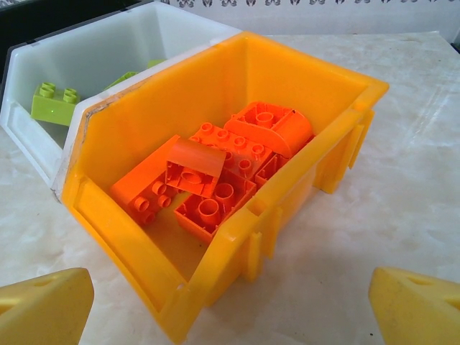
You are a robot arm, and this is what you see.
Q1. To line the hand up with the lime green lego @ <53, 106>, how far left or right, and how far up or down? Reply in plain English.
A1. Before approaching the lime green lego @ <53, 106>, the arm must first move 5.5 in left and 1.0 in up.

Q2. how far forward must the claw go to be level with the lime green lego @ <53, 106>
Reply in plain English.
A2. Along the tool axis, the lime green lego @ <53, 106> sits beyond the tool tip by 6.1 in.

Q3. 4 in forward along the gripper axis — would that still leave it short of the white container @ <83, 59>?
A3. Yep.

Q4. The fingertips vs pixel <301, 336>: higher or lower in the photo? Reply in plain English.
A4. In the photo, the fingertips appear higher than pixel <301, 336>.

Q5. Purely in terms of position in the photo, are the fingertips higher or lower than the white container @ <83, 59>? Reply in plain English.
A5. The fingertips are lower in the photo.

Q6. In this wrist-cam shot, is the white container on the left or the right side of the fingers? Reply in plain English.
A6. To bring the tool in line with the white container, nudge it left.

